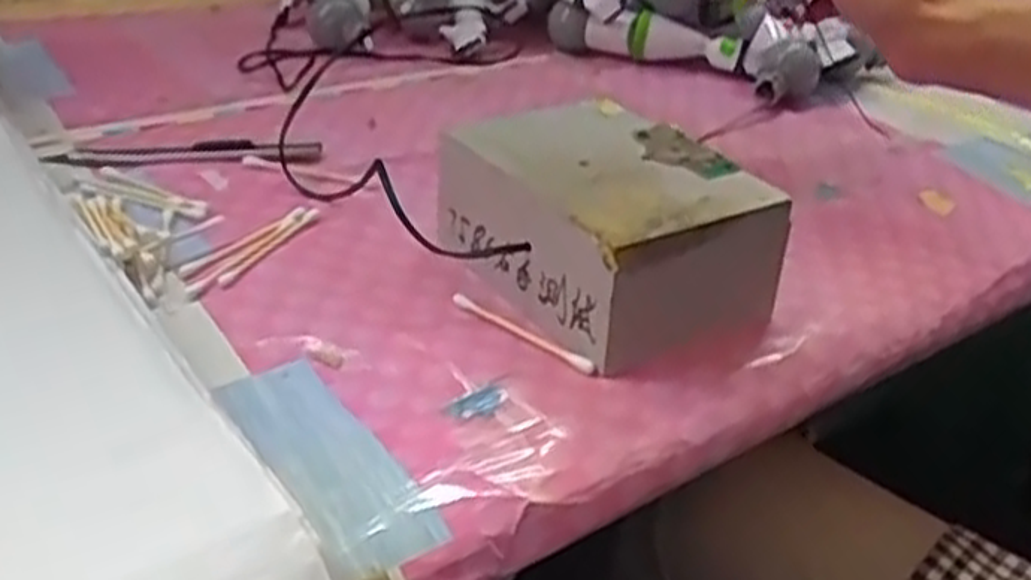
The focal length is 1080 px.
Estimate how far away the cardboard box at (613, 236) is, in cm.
46.0
